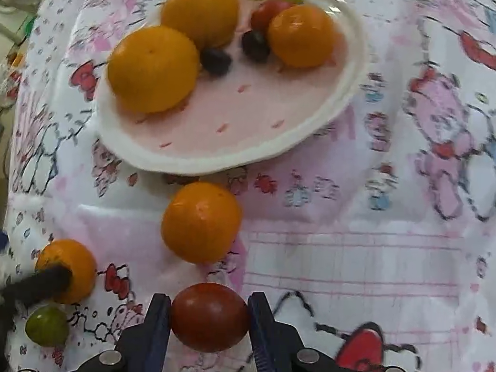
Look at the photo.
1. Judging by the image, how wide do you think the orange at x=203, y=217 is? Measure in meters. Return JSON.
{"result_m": 0.036}
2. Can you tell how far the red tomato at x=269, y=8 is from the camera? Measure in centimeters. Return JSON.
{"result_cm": 16.4}
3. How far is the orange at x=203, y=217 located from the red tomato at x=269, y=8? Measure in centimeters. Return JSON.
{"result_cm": 16.0}
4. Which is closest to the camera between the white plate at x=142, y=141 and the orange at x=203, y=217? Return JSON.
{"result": "orange"}
